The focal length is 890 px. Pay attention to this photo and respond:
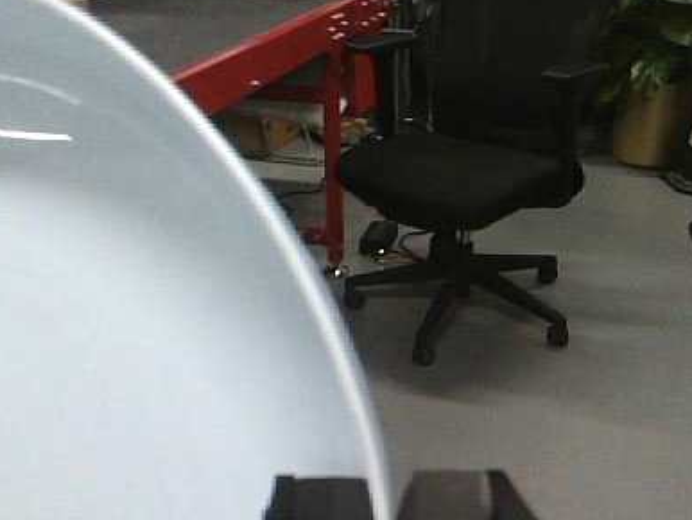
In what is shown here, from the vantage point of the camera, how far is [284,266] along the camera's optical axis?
0.134m

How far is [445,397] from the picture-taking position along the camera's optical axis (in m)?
2.076

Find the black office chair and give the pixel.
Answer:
[483,106]

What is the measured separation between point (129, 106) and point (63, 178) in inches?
0.88

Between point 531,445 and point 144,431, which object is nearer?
point 144,431

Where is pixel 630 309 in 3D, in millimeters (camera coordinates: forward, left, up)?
(2431, -788, -137)

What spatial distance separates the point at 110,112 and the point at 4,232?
0.109 ft

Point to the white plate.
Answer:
(43, 393)

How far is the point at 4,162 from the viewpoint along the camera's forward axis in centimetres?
16.2

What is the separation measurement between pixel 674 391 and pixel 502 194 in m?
0.627

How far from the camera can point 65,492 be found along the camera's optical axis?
155mm

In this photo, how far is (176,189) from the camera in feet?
0.481

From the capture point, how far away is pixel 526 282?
2590mm

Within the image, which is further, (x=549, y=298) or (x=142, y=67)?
(x=549, y=298)

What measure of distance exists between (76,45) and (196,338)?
5.0 centimetres

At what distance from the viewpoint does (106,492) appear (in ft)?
0.500

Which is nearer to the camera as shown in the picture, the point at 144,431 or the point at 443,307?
the point at 144,431

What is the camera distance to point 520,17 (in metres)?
2.256

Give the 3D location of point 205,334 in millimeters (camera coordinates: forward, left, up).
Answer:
(149, 24, -13)
